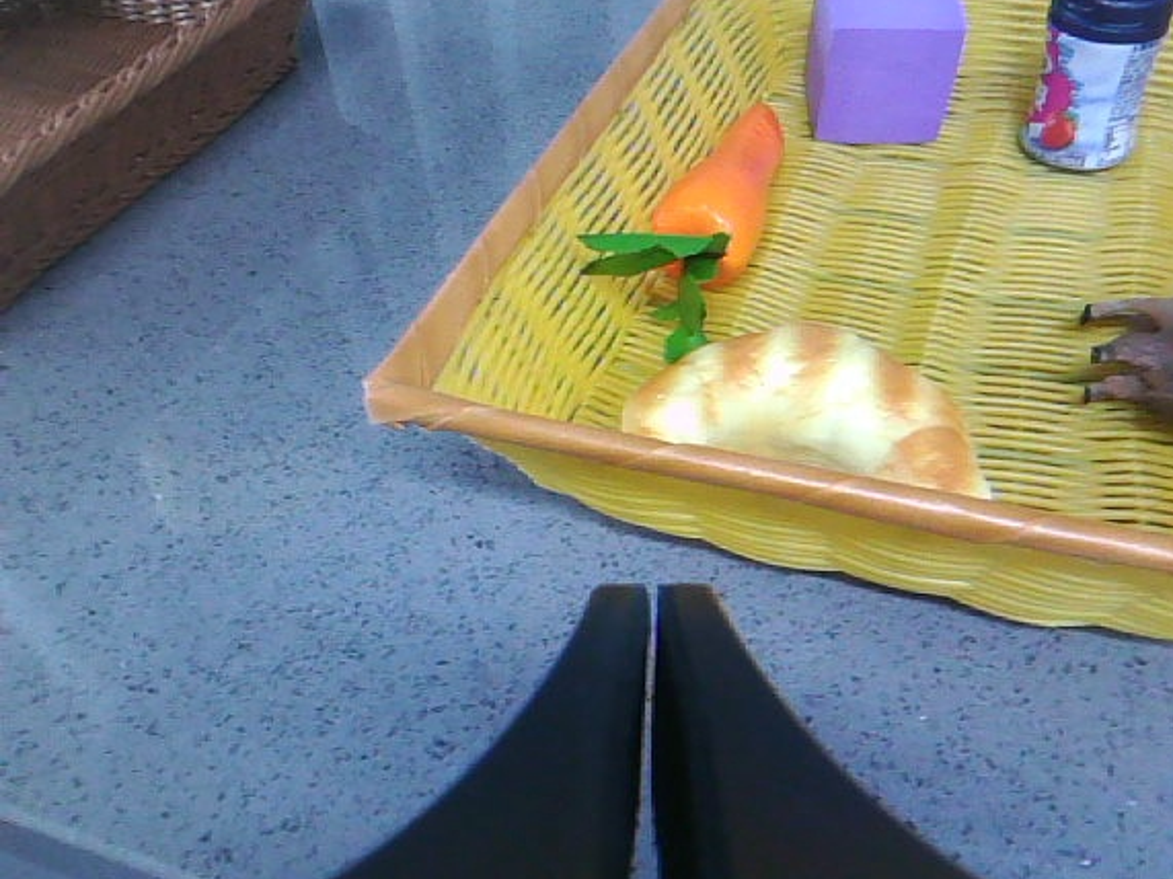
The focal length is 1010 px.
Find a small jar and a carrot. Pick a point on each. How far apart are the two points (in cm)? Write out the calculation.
Small jar: at (1112, 9), depth ≈ 40.6 cm
Carrot: at (720, 198), depth ≈ 38.0 cm
Difference across the image ≈ 17.6 cm
Depth difference = 40.6 - 38.0 = 2.6 cm
Straight-line distance = √(difference across the image² + depth difference²) = √(17.6² + 2.6²) = 17.8 cm
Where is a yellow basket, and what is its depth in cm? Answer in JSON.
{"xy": [960, 251], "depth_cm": 41.9}
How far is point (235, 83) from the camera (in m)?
0.508
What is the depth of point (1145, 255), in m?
0.411
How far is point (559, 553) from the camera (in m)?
0.324
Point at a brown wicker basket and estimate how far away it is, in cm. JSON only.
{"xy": [138, 66], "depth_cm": 43.1}
